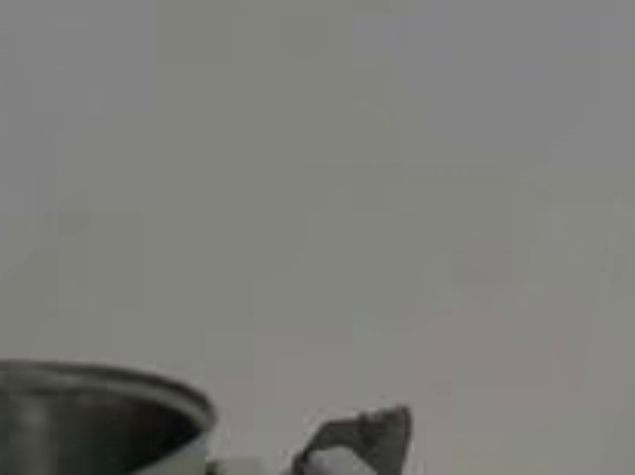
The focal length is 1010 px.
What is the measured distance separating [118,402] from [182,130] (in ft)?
0.761

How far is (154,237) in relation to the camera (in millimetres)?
703

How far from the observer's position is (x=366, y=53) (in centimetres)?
67.1

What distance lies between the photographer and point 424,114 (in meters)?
0.668

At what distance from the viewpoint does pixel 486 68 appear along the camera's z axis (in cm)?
66.0

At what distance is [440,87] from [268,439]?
26.2cm

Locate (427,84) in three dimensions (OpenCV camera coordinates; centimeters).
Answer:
(7.4, -10.2, 66.6)

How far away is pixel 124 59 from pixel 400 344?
0.259 meters

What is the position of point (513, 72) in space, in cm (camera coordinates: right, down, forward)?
(13.0, -11.0, 65.7)

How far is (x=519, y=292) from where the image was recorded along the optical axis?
670mm

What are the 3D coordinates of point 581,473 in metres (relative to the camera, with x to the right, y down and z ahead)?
(0.181, 0.163, 0.679)

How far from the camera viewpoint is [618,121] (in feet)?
2.133

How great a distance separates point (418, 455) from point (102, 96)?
316 mm

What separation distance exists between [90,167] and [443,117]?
23.1cm

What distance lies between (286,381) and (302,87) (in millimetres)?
196

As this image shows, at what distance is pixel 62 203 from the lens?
710mm

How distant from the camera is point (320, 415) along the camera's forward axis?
700 millimetres

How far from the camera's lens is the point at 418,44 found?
0.665m

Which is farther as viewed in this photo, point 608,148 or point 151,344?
point 151,344
